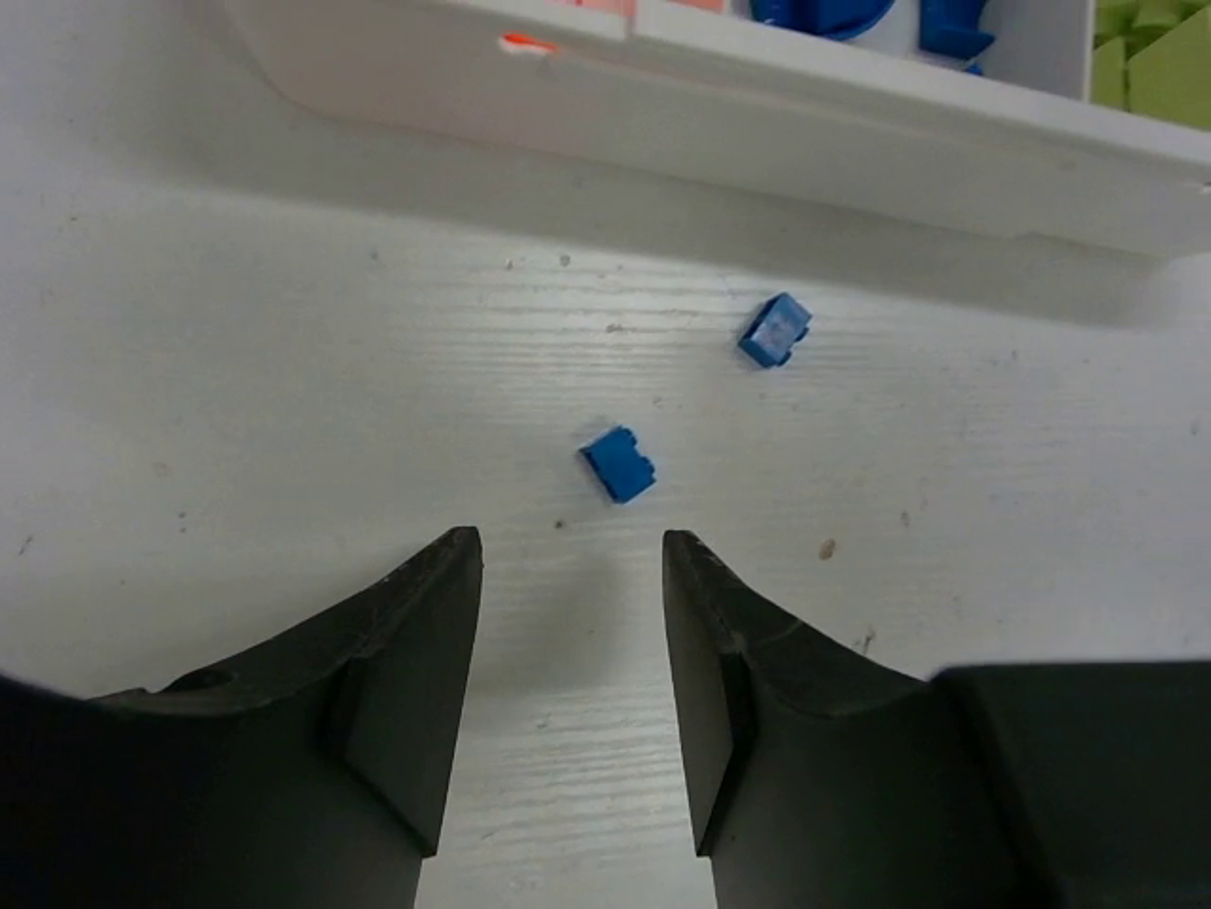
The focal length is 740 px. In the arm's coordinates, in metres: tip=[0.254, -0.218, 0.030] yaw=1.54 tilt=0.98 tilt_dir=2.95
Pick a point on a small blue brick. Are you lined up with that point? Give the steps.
Small blue brick: at (625, 472)
Spot straight below the gripper: (559, 541)
Offset right in the image ≈ 0.015 m
Offset up in the image ≈ 0.015 m
Image right, in the arm's axes = (cos(yaw), sin(yaw)) = (cos(1.54), sin(1.54)) = (0.031, 1.000)
Image up, in the arm's axes = (-sin(yaw), cos(yaw)) = (-1.000, 0.031)
Move = offset right × image right + offset up × image up = 0.015 × (0.031, 1.000) + 0.015 × (-1.000, 0.031) = (-0.015, 0.015) m
Goal = tip + move = (0.254, -0.218) + (-0.015, 0.015) = (0.239, -0.203) m
Distance to move = √((-0.015)² + 0.015²) = 0.021 m
Lined up (within 0.02 m)? 0.021 ≥ 0.02, so no
